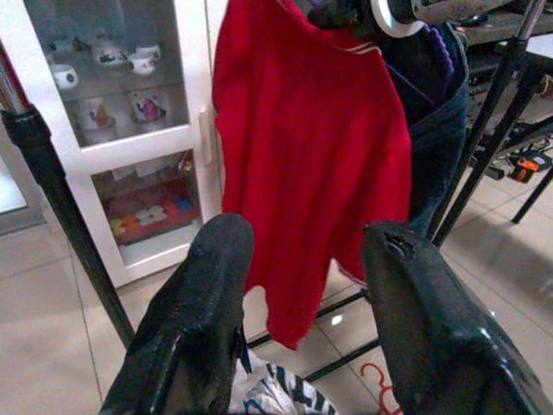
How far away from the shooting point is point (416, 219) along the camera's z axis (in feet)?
1.328

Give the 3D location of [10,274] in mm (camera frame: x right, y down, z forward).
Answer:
(-712, 172, 913)

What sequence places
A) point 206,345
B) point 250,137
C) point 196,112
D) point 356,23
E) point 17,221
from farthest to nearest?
1. point 17,221
2. point 196,112
3. point 250,137
4. point 356,23
5. point 206,345

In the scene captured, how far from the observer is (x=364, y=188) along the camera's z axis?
0.357 metres

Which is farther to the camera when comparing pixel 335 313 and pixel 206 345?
pixel 335 313

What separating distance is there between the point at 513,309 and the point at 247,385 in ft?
2.558

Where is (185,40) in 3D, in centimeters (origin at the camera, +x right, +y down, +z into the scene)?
(-18.4, -32.8, 67.2)

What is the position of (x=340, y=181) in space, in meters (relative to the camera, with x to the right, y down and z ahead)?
(0.065, -0.030, 0.374)

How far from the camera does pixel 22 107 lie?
11.12 inches

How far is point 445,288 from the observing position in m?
0.063

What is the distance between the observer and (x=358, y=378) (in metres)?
0.824

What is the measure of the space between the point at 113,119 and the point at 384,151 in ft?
2.061

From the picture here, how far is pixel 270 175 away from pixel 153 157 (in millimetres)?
400

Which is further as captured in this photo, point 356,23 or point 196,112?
point 196,112

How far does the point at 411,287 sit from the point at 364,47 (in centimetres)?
30.3

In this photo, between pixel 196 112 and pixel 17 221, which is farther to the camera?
pixel 17 221

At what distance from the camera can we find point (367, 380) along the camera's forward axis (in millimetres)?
822

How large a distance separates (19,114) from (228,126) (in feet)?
0.944

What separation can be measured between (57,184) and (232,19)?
0.971ft

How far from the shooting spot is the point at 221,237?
3.04 inches

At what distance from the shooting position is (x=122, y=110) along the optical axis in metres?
0.742

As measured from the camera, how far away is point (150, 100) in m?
0.753

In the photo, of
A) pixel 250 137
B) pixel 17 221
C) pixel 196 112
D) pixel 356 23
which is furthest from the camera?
pixel 17 221
